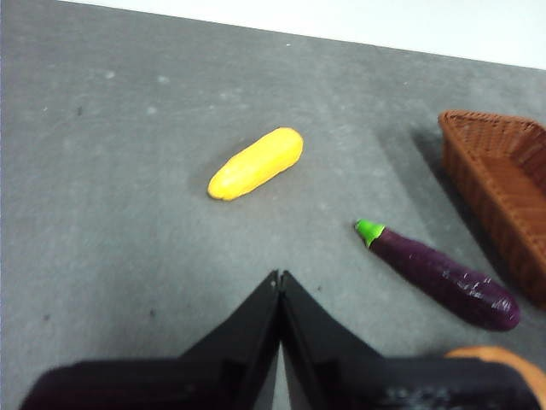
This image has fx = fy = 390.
Pushing the dark purple eggplant at (x=463, y=289) to the basket at (x=493, y=151) moves it, in depth from the camera, farther
In this shot, the vertical image direction of the basket at (x=493, y=151) with respect to the dark purple eggplant at (x=463, y=289) is up.
